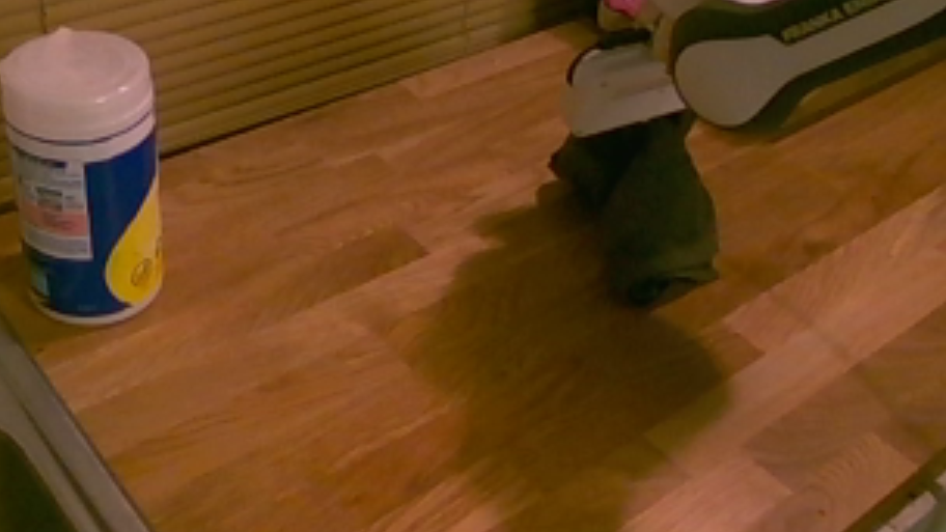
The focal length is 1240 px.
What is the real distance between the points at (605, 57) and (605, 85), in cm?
2.2
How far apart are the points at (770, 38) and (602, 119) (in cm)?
24.6
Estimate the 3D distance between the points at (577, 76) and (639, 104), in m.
0.069
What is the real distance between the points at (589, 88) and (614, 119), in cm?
5.4
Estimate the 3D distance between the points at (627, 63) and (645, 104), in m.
0.055
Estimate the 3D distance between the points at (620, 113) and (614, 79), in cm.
4.9
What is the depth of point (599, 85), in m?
0.967
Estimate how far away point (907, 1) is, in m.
0.703
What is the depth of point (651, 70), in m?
0.977
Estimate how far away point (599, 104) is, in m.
0.985
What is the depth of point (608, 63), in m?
0.968
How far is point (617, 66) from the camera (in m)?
0.967
